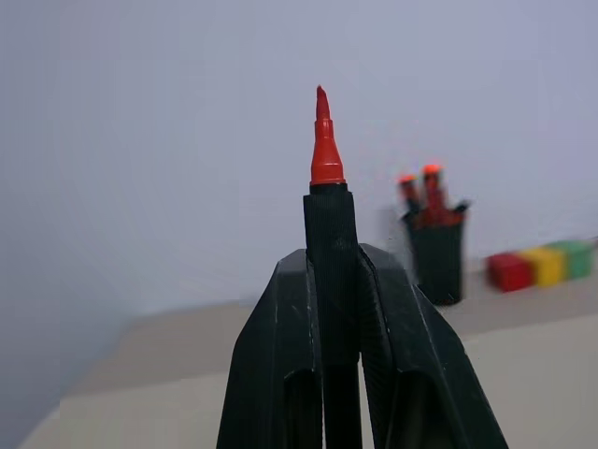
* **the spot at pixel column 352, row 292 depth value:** 9 cm
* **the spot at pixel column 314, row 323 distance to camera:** 7 cm
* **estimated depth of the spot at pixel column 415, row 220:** 50 cm
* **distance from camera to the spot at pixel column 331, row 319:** 9 cm
